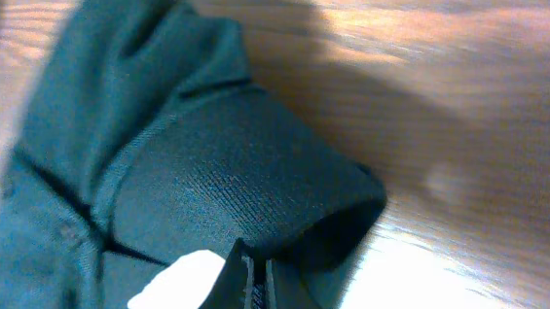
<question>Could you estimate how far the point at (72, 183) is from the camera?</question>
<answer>about 12.8 centimetres</answer>
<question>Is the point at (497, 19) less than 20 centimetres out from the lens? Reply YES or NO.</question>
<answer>YES</answer>
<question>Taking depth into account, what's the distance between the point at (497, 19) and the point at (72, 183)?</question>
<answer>about 18.4 centimetres</answer>
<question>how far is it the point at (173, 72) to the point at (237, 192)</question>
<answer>about 5.8 centimetres</answer>
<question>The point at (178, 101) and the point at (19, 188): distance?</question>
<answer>about 8.8 centimetres</answer>
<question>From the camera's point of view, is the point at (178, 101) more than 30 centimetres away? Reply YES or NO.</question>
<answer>NO</answer>
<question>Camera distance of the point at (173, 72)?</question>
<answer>about 12.3 centimetres</answer>
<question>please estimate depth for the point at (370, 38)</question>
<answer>about 14.8 centimetres</answer>
